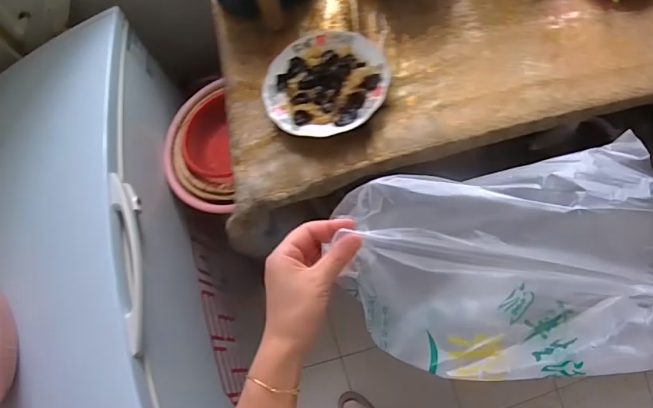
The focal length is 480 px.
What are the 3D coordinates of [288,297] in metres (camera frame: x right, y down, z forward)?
(-0.035, 0.082, 0.419)

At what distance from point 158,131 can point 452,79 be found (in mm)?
694

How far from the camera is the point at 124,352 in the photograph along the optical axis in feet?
2.23

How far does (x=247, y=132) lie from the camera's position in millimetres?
779

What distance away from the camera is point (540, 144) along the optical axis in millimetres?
968

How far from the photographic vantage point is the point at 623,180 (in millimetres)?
343

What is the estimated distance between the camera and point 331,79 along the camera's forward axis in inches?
29.46

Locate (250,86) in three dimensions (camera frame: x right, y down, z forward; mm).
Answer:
(-137, -202, 800)

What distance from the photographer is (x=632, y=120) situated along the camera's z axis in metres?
1.16

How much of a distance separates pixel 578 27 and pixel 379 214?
0.60 meters

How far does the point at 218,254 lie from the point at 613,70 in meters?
0.96

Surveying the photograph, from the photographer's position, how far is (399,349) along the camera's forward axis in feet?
1.40

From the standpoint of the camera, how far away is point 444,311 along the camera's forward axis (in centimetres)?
45.4

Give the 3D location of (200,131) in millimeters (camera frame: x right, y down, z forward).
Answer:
(-300, -172, 1080)

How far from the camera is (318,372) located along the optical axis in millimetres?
1385
